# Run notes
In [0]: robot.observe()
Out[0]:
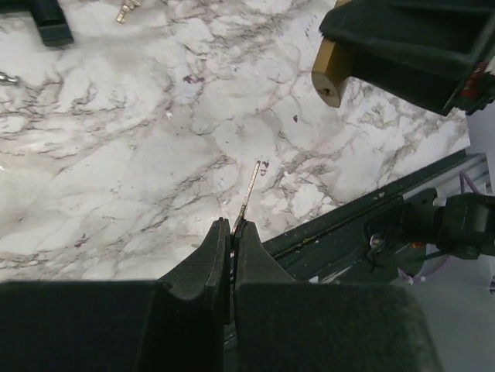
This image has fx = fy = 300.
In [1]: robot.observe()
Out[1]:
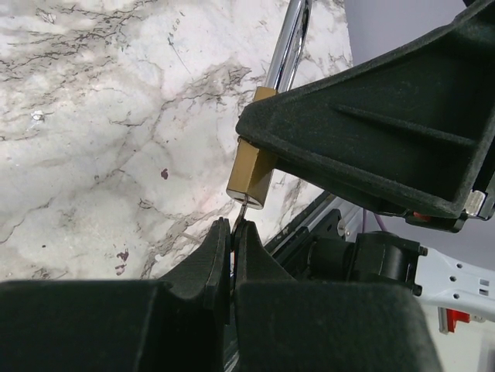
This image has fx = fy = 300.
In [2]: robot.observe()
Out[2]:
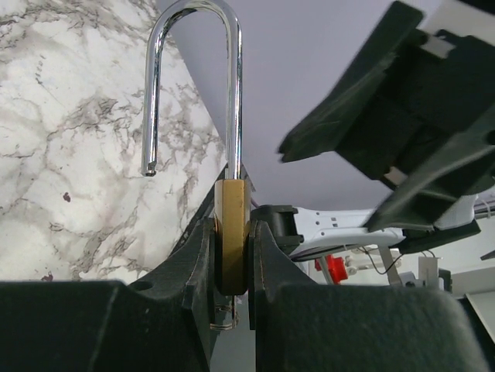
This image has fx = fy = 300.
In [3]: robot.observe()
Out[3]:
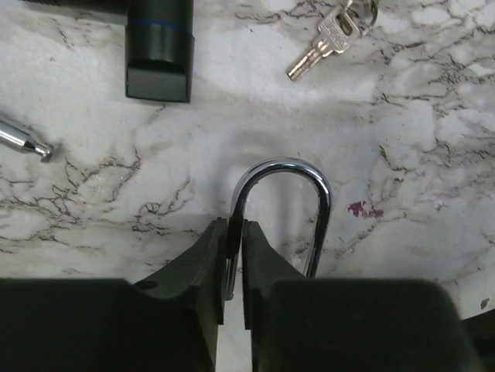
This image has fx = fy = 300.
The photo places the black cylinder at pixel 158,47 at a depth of 107 mm.
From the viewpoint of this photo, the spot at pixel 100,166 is 133 mm away.
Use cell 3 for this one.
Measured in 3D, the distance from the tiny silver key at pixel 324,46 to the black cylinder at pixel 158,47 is 80 mm.
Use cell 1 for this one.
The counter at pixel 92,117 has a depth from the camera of 231 mm.
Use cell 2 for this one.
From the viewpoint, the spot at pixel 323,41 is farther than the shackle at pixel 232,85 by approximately 502 mm.
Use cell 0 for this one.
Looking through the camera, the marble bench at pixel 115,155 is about 298 mm away.
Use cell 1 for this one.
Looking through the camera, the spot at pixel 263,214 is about 384 mm away.
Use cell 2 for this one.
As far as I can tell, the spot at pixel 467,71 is 172 mm from the camera.
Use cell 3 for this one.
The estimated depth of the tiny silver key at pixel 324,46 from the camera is 145 mm.
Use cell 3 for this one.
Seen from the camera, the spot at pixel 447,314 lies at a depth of 33 mm.
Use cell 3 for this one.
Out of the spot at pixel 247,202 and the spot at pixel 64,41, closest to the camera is the spot at pixel 64,41.
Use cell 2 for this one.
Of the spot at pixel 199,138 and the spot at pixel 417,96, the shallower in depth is the spot at pixel 417,96.
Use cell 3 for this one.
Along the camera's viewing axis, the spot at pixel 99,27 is 120 mm out.
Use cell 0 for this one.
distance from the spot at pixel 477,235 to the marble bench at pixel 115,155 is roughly 449 mm
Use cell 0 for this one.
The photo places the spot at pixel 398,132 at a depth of 520 mm.
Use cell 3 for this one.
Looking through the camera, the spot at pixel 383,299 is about 33 mm away.
